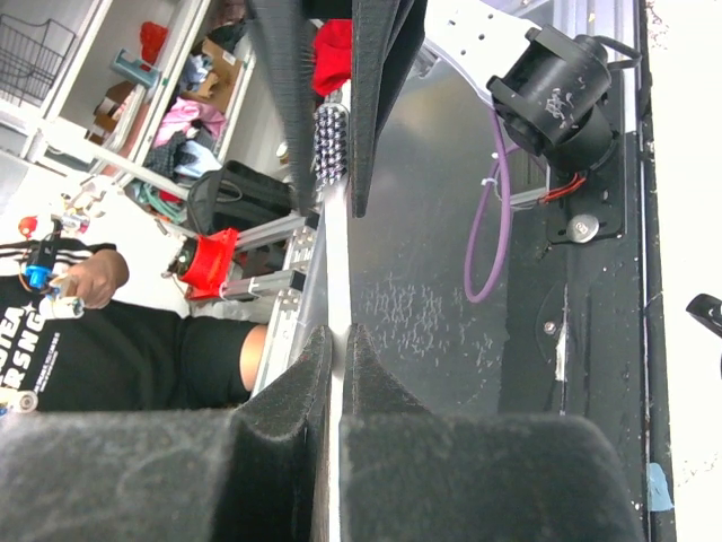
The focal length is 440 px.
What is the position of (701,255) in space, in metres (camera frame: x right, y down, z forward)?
(0.270, -0.015, 0.351)

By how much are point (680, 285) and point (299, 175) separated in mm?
364

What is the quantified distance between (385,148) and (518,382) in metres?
0.446

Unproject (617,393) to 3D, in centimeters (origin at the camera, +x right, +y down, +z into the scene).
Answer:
(20.8, 9.8, 36.0)

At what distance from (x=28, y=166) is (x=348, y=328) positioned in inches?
85.80

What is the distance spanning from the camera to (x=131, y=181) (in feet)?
6.254

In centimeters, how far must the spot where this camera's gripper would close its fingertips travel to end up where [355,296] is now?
50.0

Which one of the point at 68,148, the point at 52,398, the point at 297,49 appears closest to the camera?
the point at 297,49

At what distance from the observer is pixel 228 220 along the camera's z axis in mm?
1709

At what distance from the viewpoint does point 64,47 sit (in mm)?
1817

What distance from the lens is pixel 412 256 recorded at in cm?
58.9

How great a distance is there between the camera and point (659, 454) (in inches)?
12.95

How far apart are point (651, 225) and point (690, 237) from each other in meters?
0.033

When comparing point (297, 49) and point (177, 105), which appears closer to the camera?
point (297, 49)

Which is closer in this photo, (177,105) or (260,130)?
(177,105)

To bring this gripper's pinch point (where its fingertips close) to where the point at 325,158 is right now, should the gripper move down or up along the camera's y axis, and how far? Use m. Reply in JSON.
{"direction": "up", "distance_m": 0.050}

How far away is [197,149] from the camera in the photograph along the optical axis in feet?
6.039

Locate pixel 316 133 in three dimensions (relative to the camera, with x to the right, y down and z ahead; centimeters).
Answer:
(-1.2, -3.6, 11.5)

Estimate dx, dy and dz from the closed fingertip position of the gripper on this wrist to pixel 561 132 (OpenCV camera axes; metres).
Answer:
(0.167, -0.135, 0.211)

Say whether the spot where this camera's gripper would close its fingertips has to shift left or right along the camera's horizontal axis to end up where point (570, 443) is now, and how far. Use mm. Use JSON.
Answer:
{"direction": "right", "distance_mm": 21}

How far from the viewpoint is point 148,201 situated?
198.8cm

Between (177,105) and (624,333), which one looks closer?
(624,333)

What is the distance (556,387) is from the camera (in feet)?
1.298

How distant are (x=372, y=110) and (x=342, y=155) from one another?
0.014 m

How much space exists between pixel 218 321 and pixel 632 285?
0.871 metres

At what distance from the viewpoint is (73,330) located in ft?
2.705

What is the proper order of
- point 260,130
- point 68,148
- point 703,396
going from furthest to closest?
1. point 260,130
2. point 68,148
3. point 703,396
